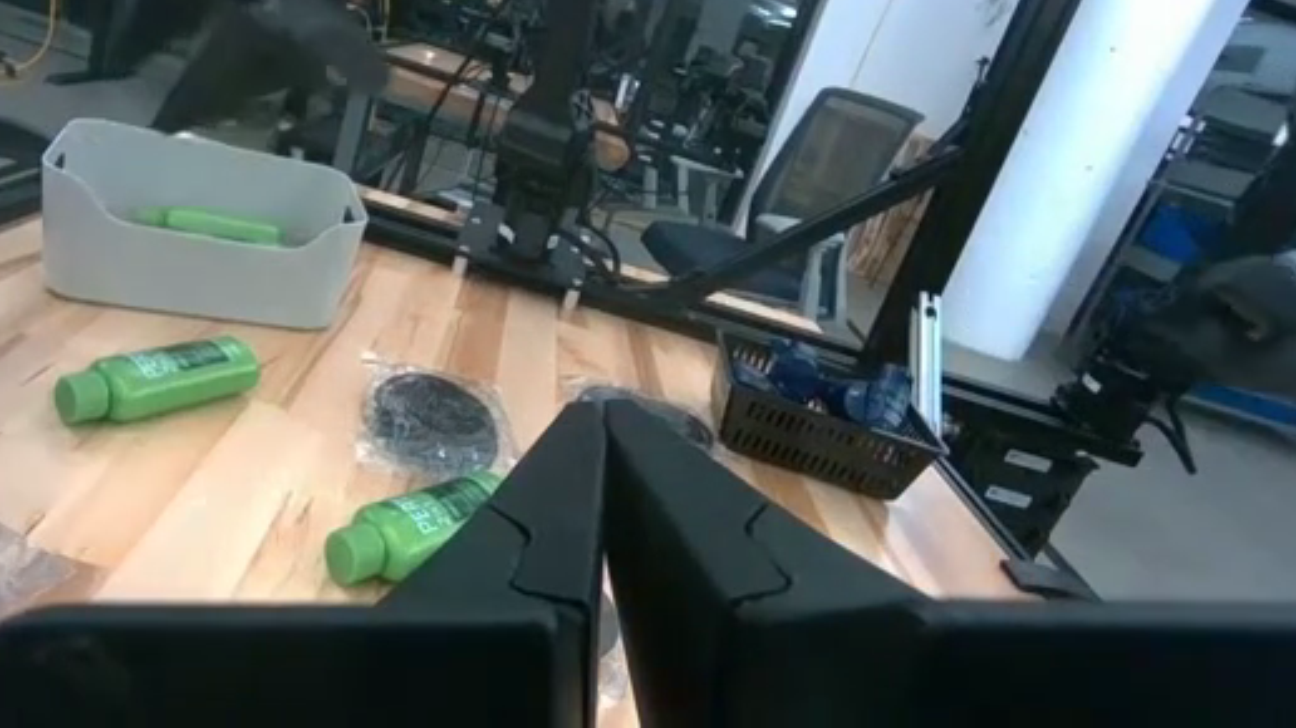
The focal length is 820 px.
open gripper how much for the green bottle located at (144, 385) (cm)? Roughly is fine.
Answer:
For the green bottle located at (144, 385), the width is 3cm.
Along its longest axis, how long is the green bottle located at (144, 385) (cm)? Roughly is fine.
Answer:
The length of the green bottle located at (144, 385) is about 10cm.
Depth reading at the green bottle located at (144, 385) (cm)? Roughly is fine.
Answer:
The green bottle located at (144, 385) appears at a camera distance of 40cm.
